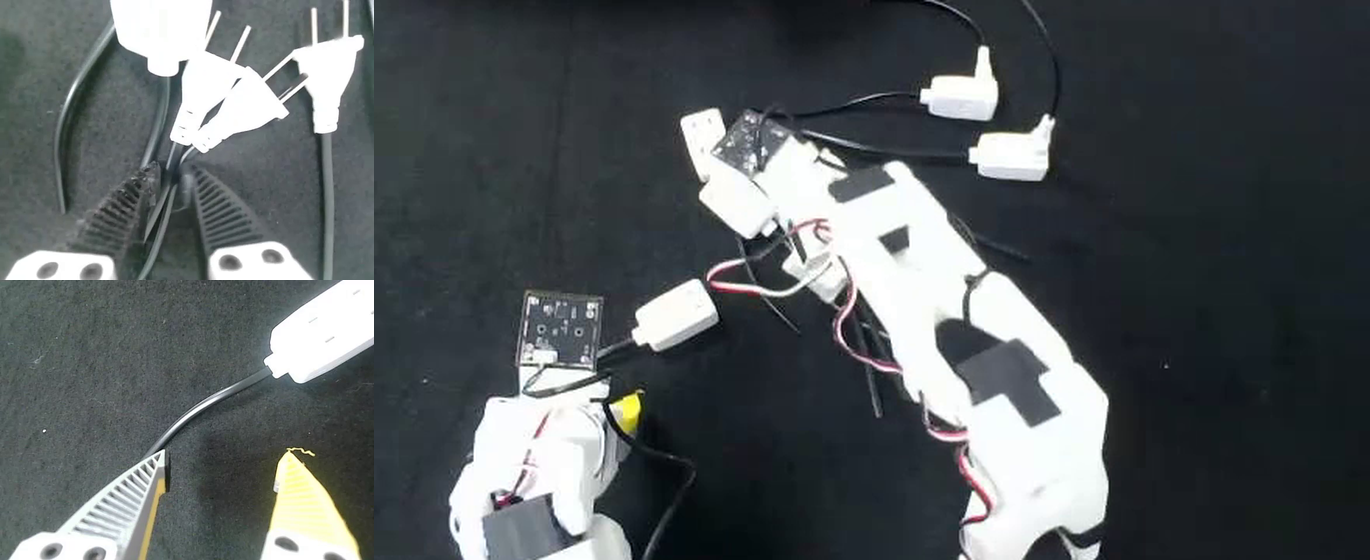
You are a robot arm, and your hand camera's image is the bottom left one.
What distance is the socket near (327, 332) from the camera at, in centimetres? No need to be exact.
12 centimetres
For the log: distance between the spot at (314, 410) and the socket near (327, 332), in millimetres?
37 millimetres
